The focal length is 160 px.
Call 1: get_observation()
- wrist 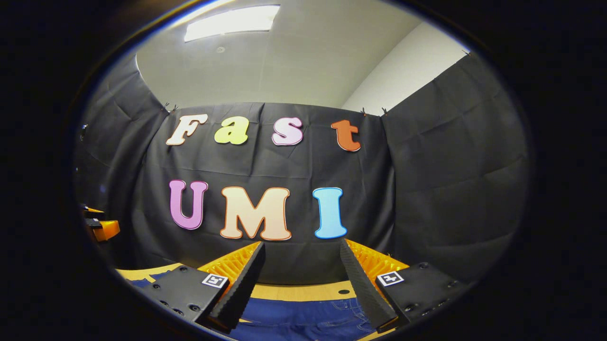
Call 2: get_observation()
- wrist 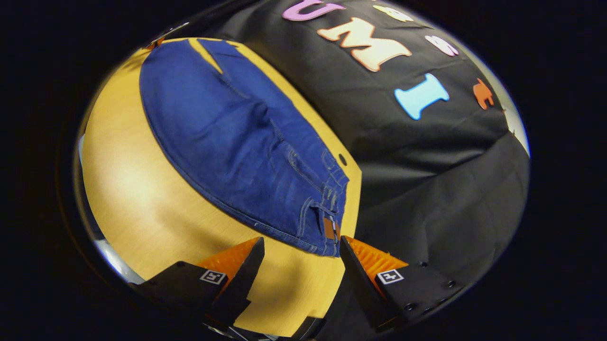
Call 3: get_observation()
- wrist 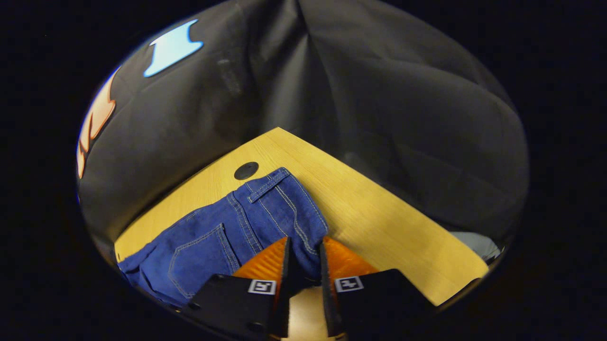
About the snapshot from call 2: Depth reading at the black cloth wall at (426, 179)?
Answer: 24.8 inches
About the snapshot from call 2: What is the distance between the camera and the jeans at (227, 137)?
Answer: 7.6 inches
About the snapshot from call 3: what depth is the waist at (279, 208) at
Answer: 7.0 inches
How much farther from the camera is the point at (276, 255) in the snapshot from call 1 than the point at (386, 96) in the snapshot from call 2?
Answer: 6.2 inches
